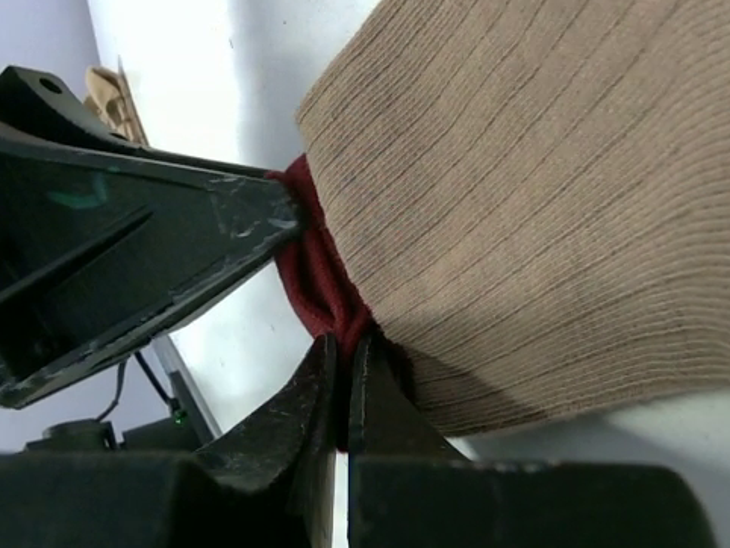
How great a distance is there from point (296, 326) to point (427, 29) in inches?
5.81

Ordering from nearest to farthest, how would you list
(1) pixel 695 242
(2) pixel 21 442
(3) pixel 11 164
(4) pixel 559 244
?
(1) pixel 695 242
(4) pixel 559 244
(3) pixel 11 164
(2) pixel 21 442

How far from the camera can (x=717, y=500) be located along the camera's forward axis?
8.1 cm

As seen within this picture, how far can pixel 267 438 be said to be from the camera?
0.273ft

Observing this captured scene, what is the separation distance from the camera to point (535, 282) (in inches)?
3.85

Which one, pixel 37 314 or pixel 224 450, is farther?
pixel 37 314

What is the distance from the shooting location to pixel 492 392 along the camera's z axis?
0.115m

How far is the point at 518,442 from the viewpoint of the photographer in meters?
0.121

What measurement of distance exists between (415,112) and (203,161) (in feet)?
0.215

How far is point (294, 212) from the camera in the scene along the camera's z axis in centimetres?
14.3

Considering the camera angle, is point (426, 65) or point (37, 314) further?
point (37, 314)

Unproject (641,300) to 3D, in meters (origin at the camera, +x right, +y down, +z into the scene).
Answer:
(0.037, 0.004, 0.080)

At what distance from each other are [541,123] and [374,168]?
0.042 metres

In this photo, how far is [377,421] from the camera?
8.9cm

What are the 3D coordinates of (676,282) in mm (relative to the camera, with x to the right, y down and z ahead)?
(39, 1, 74)

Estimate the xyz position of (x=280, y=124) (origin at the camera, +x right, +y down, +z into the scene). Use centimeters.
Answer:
(-2.8, -5.0, 19.9)

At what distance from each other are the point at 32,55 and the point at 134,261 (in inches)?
25.84

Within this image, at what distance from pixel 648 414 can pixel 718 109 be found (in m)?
0.046

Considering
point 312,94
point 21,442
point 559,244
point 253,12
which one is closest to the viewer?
point 559,244

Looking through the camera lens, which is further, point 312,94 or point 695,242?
point 312,94

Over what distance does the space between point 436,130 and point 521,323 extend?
1.52 inches

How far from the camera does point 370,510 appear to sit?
3.2 centimetres

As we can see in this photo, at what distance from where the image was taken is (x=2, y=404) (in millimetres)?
149
